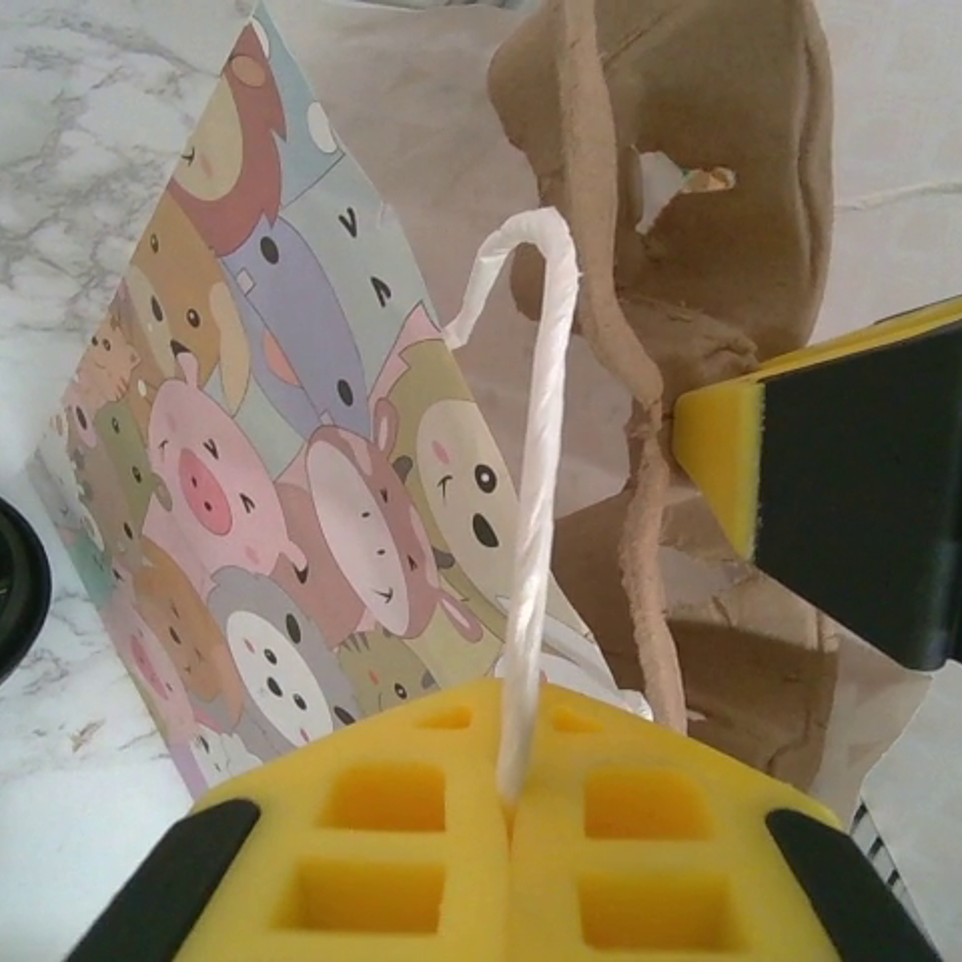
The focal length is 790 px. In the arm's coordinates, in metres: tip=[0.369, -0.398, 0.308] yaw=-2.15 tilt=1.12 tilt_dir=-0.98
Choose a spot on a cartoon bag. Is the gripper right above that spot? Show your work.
Cartoon bag: at (247, 542)
Going straight down, the gripper lands at: (43, 811)
Offset right in the image ≈ 0.007 m
Offset up in the image ≈ 0.066 m
Image right, in the arm's axes = (cos(yaw), sin(yaw)) = (cos(-2.15), sin(-2.15)) = (-0.547, -0.837)
Image up, in the arm's axes = (-sin(yaw), cos(yaw)) = (0.837, -0.547)
Move = offset right * image right + offset up * image up = 0.007 * (-0.547, -0.837) + 0.066 * (0.837, -0.547) = (0.051, -0.042) m
Goal = tip + move = (0.369, -0.398) + (0.051, -0.042) = (0.420, -0.440) m
Distance to move = sqrt(0.051^2 + (-0.042)^2) = 0.066 m
Lined up (within 0.02 m)? 0.066 >= 0.02, so no
